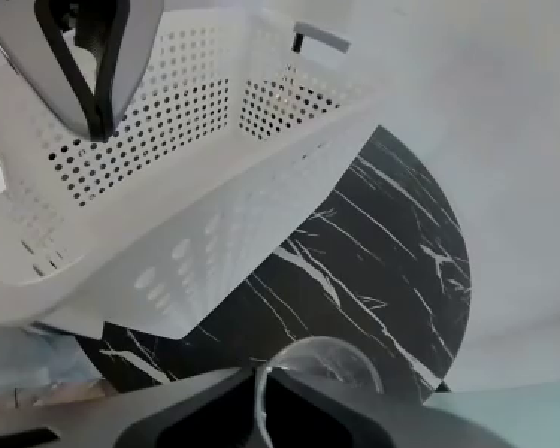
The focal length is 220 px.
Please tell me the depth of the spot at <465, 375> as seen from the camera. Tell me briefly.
Looking through the camera, the spot at <465, 375> is about 27 in away.
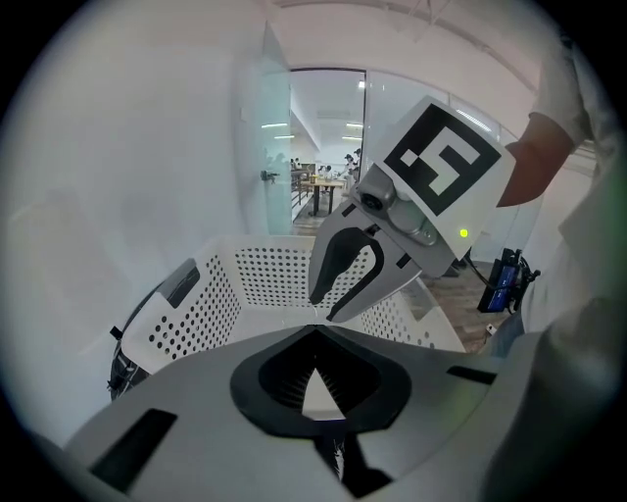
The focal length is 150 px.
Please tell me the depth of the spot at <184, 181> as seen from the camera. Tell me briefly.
Looking through the camera, the spot at <184, 181> is about 19 in away.
